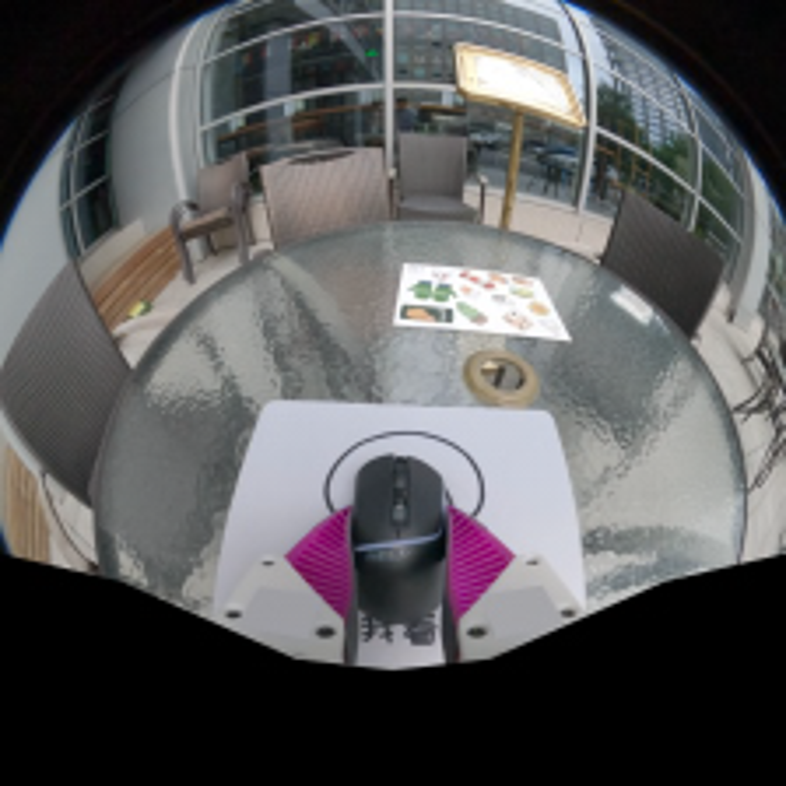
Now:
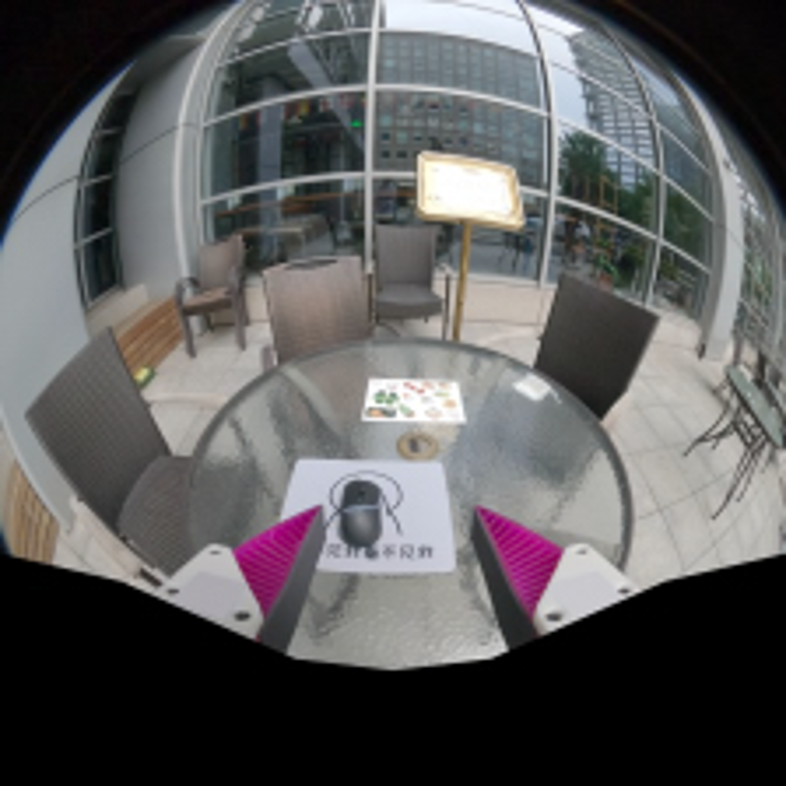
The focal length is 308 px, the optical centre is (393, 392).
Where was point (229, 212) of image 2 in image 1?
[232, 134]
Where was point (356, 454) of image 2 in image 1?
[384, 389]
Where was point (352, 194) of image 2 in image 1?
[370, 107]
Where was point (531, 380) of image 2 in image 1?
[628, 295]
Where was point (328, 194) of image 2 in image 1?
[342, 107]
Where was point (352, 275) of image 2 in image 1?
[372, 168]
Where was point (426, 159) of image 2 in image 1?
[465, 50]
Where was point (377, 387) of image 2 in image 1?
[416, 277]
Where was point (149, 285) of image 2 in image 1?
[145, 220]
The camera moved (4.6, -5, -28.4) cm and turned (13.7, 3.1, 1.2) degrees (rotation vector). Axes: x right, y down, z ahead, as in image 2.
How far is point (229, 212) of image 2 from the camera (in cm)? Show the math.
In image 1: (232, 134)
Lens distortion: too large to triangulate
Depth ≈ 255.3 cm
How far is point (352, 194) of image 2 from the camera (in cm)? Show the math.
In image 1: (370, 107)
Lens distortion: too large to triangulate
Depth ≈ 252.4 cm
